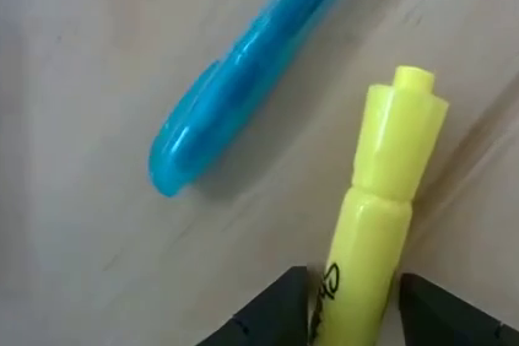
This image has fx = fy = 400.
[request] Which is closest to the pincers, the blue marker or the yellow plastic highlighter?
[reply] The yellow plastic highlighter sits closer.
